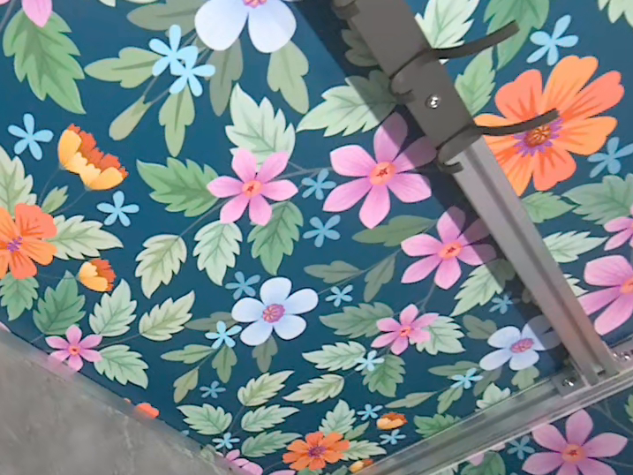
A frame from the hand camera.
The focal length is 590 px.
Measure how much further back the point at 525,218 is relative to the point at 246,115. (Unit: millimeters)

81

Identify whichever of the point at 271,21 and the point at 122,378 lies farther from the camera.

point at 122,378

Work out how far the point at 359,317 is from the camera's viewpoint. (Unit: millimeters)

645

